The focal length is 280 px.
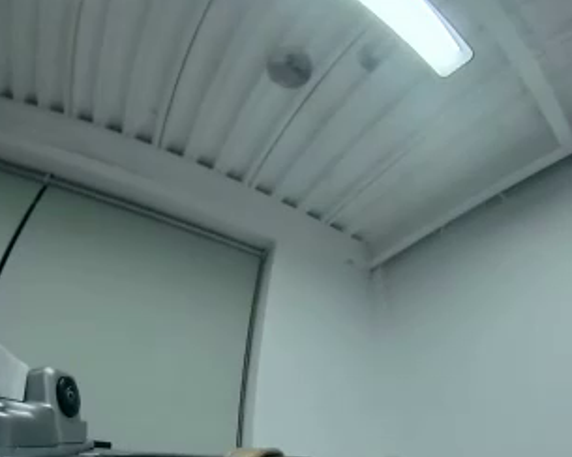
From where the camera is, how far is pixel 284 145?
197.6 cm

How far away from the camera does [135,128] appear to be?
200.4 cm

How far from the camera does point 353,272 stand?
2420 mm

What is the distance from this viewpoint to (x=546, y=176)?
1433mm

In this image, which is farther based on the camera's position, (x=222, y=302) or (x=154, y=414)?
(x=222, y=302)

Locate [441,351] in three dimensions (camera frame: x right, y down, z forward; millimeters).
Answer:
(1036, 793, 1581)

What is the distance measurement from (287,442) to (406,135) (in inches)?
81.39

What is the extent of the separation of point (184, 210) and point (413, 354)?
1944 millimetres

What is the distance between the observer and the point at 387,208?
2.215m

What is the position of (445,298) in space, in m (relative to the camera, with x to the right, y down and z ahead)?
(1.124, 0.455, 1.762)

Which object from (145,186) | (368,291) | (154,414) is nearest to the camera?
(154,414)

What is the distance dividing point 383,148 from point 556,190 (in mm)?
1155

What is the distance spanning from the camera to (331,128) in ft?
5.979

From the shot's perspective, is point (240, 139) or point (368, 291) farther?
point (368, 291)

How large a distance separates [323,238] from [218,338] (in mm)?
1133

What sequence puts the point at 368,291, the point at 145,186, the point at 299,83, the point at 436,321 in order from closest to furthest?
the point at 299,83, the point at 436,321, the point at 145,186, the point at 368,291

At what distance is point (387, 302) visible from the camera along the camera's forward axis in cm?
227.8

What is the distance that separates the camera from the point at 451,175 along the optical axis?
185.0 centimetres

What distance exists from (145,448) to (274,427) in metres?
0.802

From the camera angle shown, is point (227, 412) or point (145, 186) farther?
point (145, 186)

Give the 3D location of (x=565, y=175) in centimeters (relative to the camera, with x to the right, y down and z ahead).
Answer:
(168.0, -49.8, 131.1)

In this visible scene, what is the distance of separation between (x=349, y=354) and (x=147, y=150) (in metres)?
2.062

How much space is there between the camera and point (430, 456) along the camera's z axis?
1.241 m
